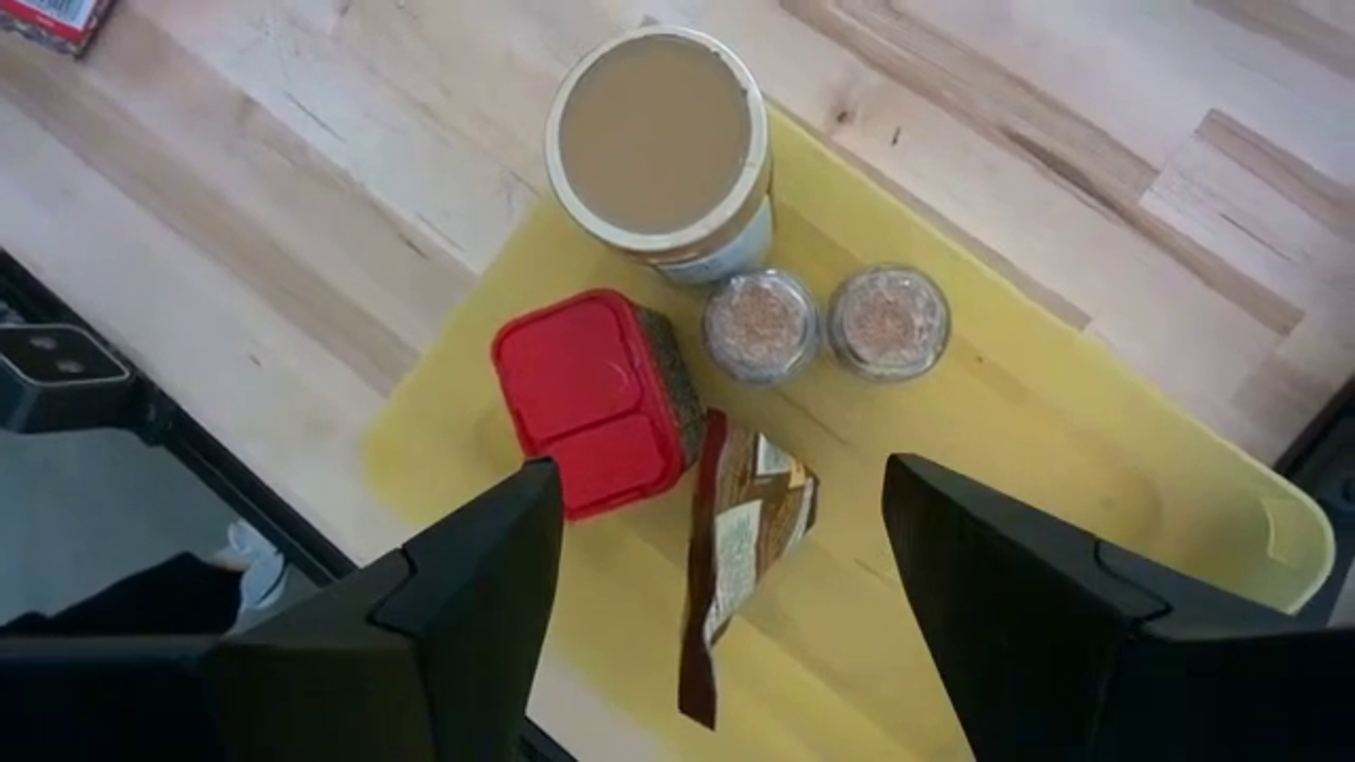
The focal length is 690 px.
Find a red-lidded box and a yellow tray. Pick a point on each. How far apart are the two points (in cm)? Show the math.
Red-lidded box: at (576, 398), depth ≈ 21.0 cm
Yellow tray: at (1101, 477), depth ≈ 26.0 cm
Offset in the image plane ≈ 19.5 cm
Depth offset = 26.0 − 21.0 = 5.0 cm
Total distance = √(offset in the image plane² + depth offset²) = √(19.5² + 5.0²) = 20.1 cm
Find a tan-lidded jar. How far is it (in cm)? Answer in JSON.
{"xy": [659, 144], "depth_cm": 17.7}
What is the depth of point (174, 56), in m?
0.332
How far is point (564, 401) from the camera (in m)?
0.210
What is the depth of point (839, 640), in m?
0.277
